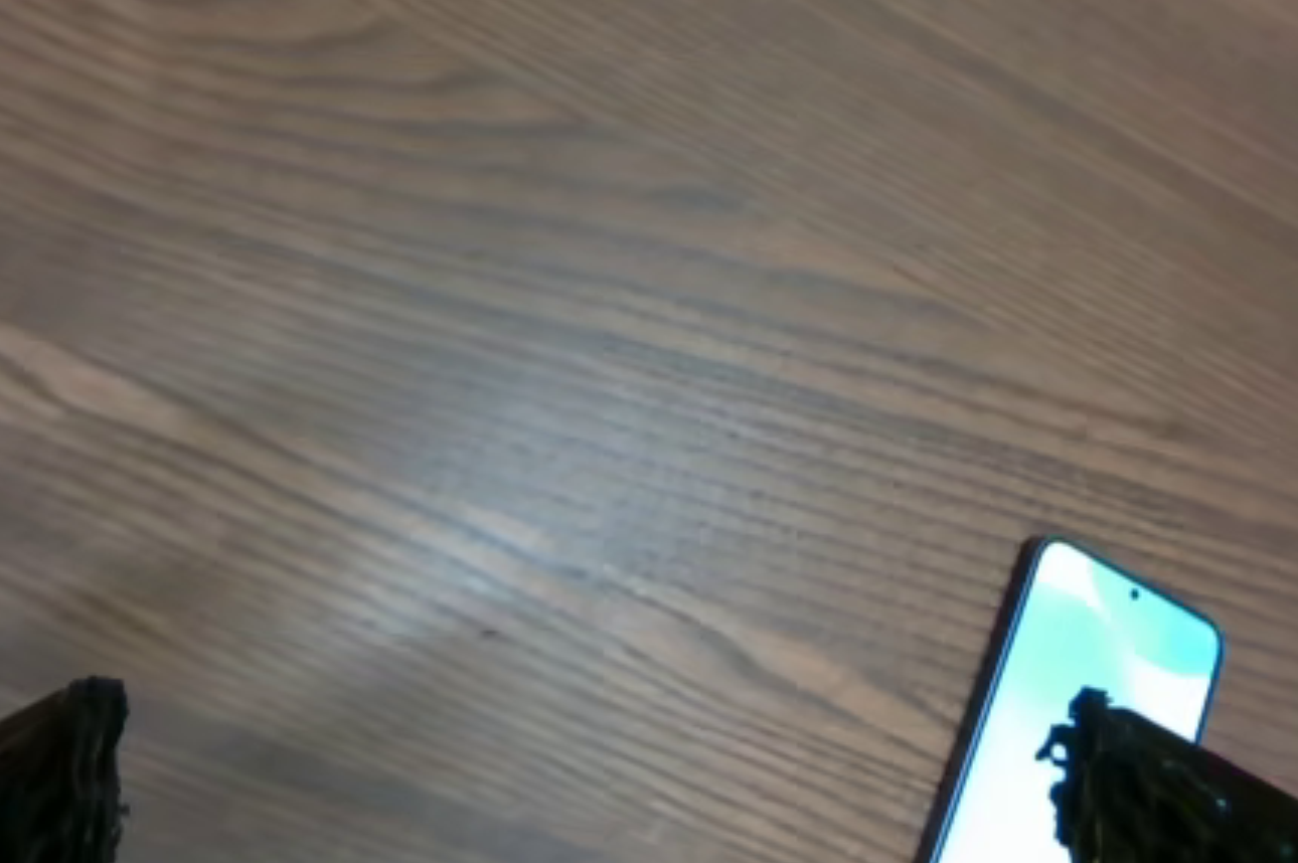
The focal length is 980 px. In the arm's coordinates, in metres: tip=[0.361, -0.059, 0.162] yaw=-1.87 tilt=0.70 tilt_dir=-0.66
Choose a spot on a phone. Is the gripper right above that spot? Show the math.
Phone: pixel (1091, 629)
Where the gripper would land: (413, 650)
Offset right in the picture ≈ 0.205 m
Offset up in the picture ≈ 0.006 m
Picture right, in the arm's axes = (cos(yaw), sin(yaw)) = (cos(-1.87), sin(-1.87)) = (-0.295, -0.956)
Picture up, in the arm's axes = (-sin(yaw), cos(yaw)) = (0.956, -0.295)
Move = offset right * picture right + offset up * picture up = 0.205 * (-0.295, -0.956) + 0.006 * (0.956, -0.295) = (-0.055, -0.198) m
Goal = tip + move = (0.361, -0.059) + (-0.055, -0.198) = (0.306, -0.257) m
Distance to move = sqrt((-0.055)^2 + (-0.198)^2) = 0.205 m
Lined up (within 0.02 m)? 0.205 >= 0.02, so no
